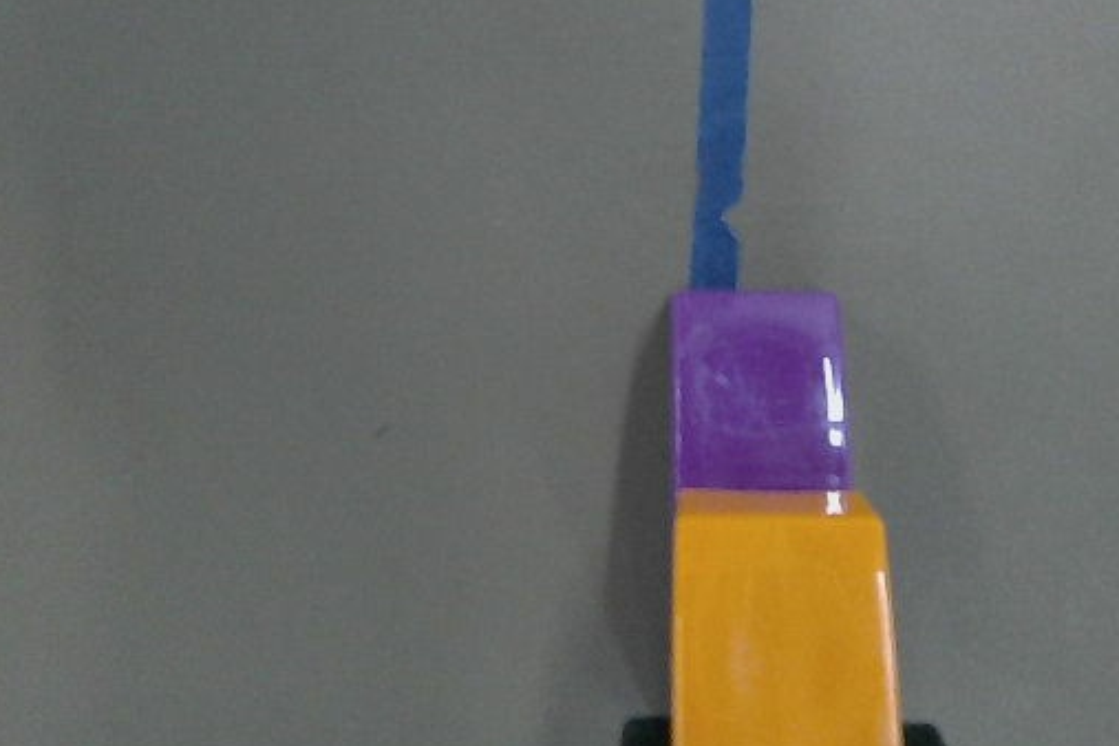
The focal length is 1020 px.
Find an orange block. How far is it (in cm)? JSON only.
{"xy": [780, 603], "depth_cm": 14.7}
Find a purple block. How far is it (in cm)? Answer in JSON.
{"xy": [755, 356], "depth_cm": 18.6}
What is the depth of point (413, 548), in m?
0.20
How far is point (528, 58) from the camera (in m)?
0.21
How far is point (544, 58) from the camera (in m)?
0.21
